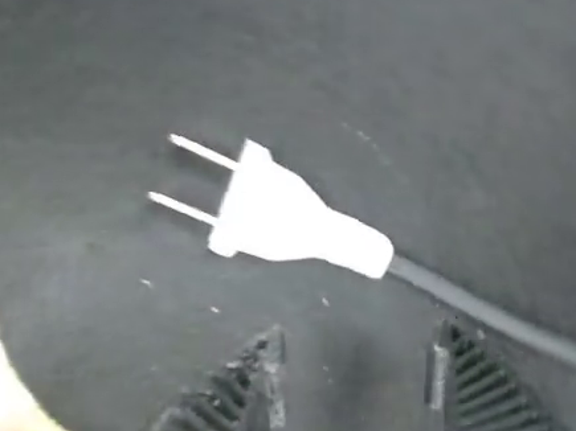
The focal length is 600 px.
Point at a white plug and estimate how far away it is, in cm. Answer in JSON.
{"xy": [272, 217], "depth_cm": 13.8}
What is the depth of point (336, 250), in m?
0.143
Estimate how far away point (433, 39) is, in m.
0.127
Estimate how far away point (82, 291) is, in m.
0.139
